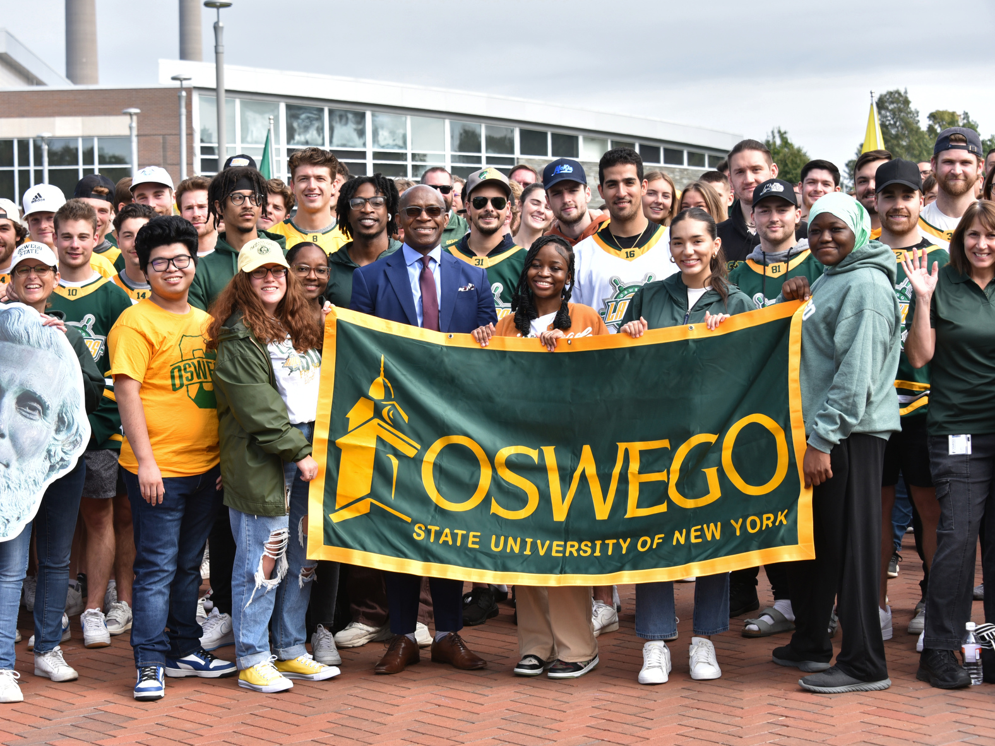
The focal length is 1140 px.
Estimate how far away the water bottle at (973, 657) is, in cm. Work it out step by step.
Endpoints: (969, 621), (974, 685)
Physical size ≈ 31.9 cm
Size in pixels = √((974 − 969)² + (685 − 621)²) = 64 px
Depth = focal length × physical size / size in pixels = 1140 × 31.9 / 64 = 568.2 cm
